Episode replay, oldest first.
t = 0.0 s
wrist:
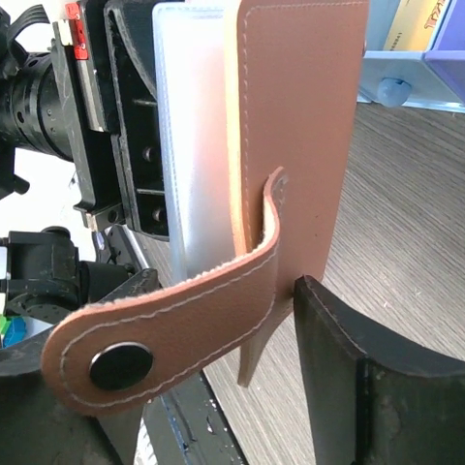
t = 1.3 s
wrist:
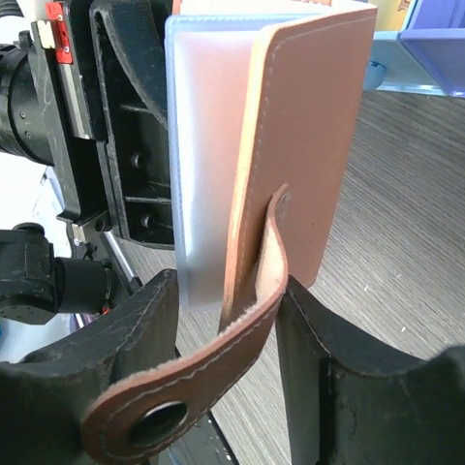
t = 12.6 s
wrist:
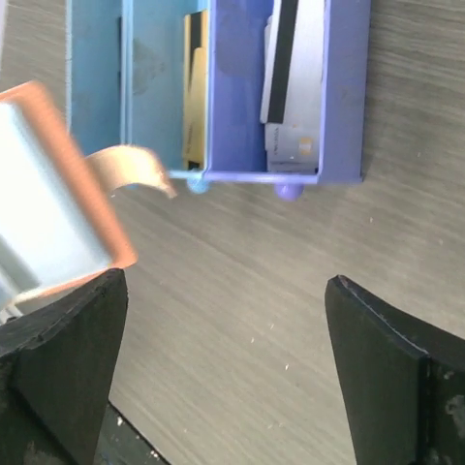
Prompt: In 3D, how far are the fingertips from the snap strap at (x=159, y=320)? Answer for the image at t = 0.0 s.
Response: Distance is 7.5 cm.

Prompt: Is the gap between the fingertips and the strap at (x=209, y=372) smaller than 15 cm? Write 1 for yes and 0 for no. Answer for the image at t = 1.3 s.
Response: 1

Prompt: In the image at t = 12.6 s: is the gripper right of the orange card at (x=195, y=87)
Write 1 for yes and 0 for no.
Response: 1

